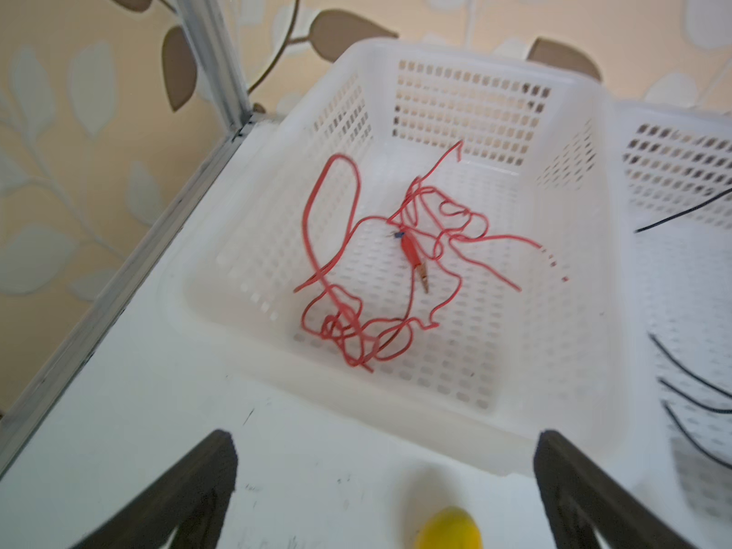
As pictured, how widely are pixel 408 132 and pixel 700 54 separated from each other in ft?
0.992

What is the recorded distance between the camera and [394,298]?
0.924ft

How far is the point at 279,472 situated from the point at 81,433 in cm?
14.9

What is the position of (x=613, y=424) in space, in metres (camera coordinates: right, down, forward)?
(0.116, 0.065, 0.135)

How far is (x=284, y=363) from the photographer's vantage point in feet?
0.507

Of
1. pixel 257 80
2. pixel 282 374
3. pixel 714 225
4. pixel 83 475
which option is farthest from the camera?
pixel 257 80

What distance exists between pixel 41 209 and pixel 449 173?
1.287ft

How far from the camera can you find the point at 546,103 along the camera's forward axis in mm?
306

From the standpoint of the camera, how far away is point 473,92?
32.7cm

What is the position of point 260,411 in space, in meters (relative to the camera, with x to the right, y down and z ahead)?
(-0.081, 0.099, 0.244)

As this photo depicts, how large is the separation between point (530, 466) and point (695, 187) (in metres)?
0.359

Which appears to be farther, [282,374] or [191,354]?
[191,354]

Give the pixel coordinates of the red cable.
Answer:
[408,248]

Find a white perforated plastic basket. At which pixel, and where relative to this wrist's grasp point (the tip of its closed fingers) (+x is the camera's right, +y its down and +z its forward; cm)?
[471, 61], offset (10.5, -25.8, 21.8)

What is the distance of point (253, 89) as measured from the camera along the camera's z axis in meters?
0.452

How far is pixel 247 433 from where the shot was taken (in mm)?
235

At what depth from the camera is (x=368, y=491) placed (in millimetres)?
214

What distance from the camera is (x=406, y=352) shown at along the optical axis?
254 mm

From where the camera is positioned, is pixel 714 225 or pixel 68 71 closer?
pixel 68 71
